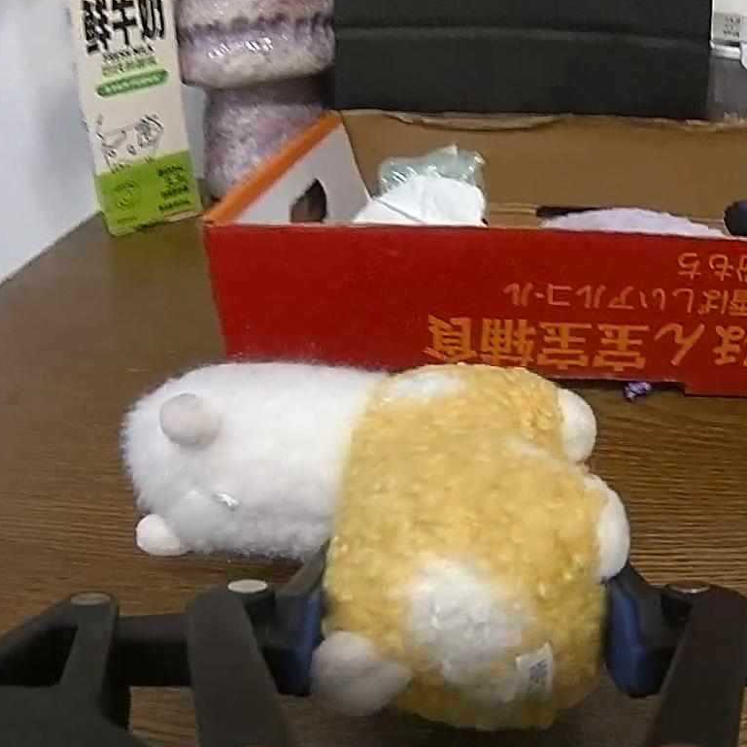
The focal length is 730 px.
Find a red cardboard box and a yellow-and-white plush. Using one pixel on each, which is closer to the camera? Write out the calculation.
Red cardboard box: pixel (704, 314), depth ≈ 26.7 cm
Yellow-and-white plush: pixel (477, 546), depth ≈ 11.6 cm
Depths: 11.6 < 26.7
Closer: yellow-and-white plush
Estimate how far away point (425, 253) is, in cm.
26.1
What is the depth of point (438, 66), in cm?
45.9
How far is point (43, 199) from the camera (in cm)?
65.1
